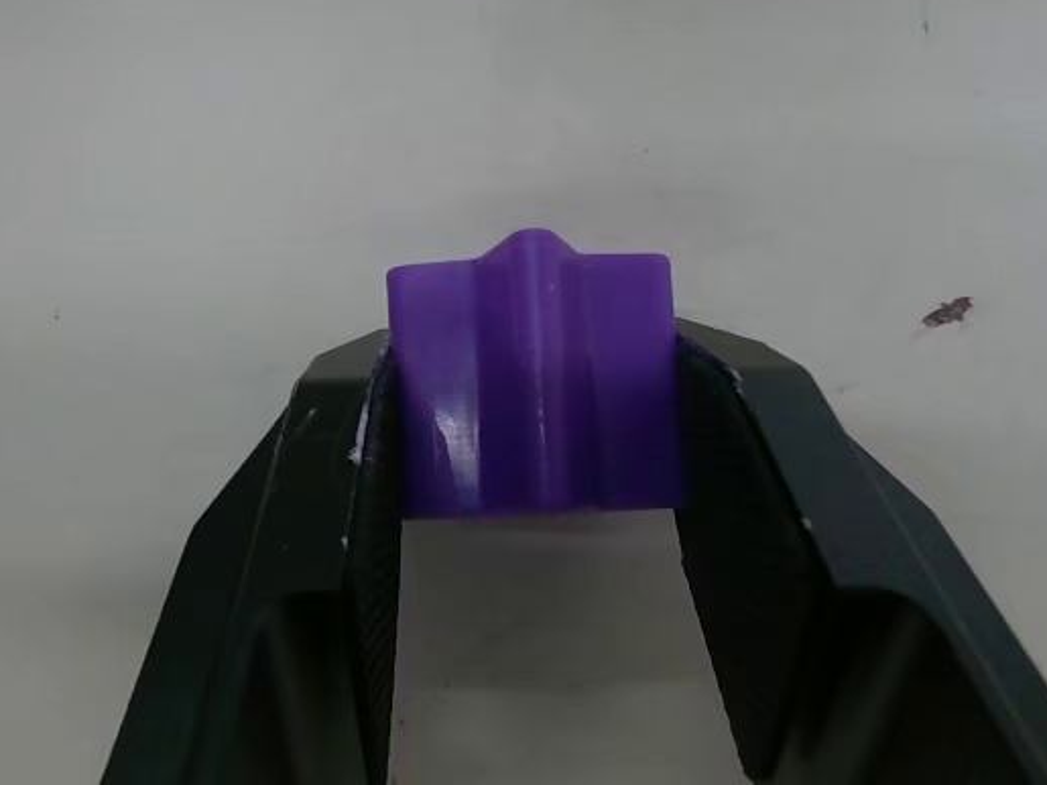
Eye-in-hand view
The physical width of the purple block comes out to 2.9 cm.
